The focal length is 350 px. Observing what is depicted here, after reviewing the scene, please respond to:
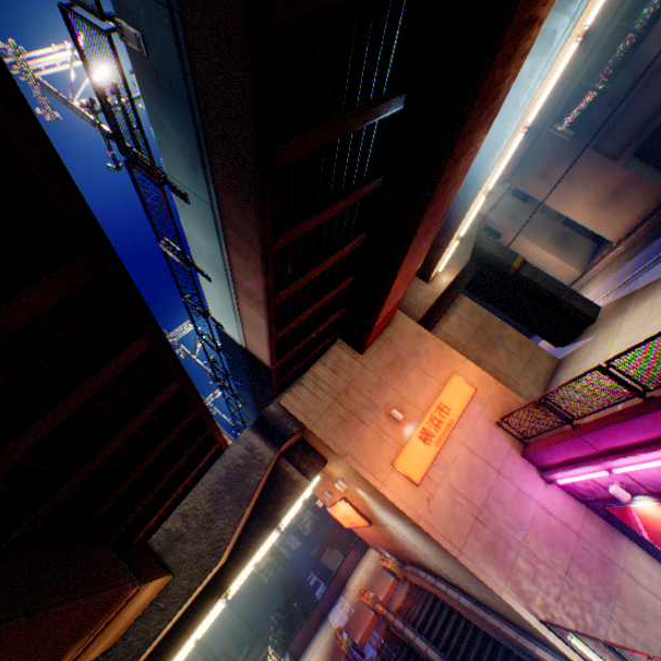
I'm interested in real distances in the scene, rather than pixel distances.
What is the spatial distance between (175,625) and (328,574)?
28656 millimetres

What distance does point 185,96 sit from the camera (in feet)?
15.6

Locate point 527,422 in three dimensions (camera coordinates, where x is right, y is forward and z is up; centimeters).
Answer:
(757, 1333, -352)

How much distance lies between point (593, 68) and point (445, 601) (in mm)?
29302

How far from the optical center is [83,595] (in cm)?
588

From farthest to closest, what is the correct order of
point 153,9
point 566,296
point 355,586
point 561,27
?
point 355,586
point 566,296
point 561,27
point 153,9

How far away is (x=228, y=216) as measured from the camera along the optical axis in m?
6.27

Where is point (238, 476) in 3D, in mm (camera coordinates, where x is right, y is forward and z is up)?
(-3014, 11611, -4763)

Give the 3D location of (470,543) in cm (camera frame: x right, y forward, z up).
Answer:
(444, 1108, -672)

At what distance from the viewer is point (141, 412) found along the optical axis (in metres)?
6.31

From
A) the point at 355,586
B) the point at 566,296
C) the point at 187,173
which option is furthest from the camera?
the point at 355,586

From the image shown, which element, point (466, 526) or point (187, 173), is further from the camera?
point (466, 526)

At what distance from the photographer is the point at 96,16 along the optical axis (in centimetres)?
466

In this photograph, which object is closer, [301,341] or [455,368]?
[301,341]

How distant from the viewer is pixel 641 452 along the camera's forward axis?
8793 mm

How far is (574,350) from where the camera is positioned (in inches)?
683

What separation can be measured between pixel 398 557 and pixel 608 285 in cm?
1963

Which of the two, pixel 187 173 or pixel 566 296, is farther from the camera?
pixel 566 296

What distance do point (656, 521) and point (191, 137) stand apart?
49.9ft

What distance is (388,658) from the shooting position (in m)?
13.6

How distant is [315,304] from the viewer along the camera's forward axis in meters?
9.99

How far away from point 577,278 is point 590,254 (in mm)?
3157

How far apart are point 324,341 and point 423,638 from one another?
10945 millimetres
